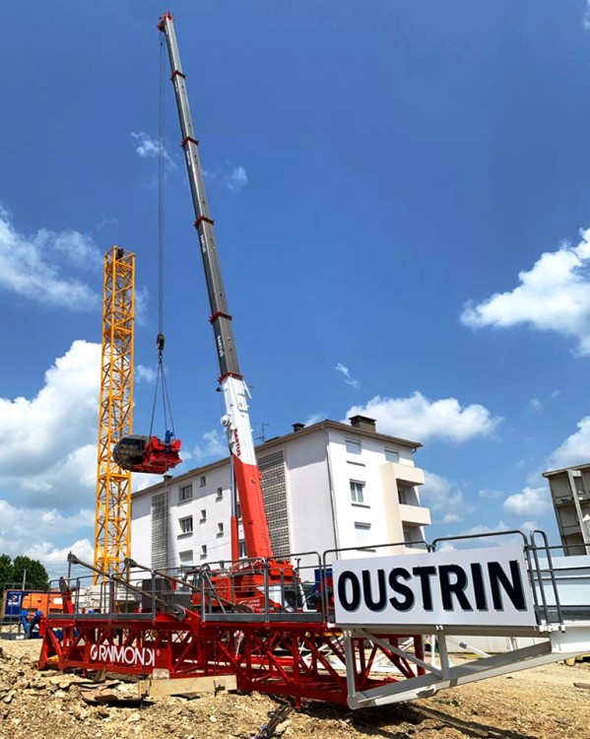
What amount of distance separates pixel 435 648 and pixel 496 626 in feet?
47.0

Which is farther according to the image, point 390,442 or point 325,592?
point 390,442

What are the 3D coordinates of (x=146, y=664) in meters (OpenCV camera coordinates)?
(-3.51, 6.97, 14.62)

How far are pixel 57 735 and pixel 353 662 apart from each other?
499 cm

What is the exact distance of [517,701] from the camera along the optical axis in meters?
13.8

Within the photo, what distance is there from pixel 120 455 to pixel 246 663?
25.0 metres

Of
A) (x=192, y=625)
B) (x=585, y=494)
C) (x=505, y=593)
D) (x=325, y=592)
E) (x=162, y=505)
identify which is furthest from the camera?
(x=162, y=505)

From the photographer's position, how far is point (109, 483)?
168 ft

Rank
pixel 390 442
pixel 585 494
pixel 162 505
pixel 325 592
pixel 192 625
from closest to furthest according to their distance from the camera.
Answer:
pixel 325 592
pixel 192 625
pixel 585 494
pixel 390 442
pixel 162 505

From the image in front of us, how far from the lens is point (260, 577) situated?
57.6 ft

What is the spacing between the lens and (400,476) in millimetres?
35531

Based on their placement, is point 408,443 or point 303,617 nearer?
point 303,617

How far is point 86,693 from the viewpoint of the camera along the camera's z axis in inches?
506

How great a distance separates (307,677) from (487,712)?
11.9 ft

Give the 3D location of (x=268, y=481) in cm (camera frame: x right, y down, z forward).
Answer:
(-152, 637, 3525)

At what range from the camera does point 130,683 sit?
595 inches

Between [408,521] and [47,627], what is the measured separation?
2198 centimetres

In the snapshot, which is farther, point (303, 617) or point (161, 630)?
point (161, 630)

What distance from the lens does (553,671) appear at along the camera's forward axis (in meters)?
19.4

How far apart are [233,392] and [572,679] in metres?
13.1

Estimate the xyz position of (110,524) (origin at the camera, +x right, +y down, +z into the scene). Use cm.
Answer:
(-1485, 1250, 4988)

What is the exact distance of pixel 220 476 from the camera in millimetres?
38844

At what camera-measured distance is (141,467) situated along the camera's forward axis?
1437 inches
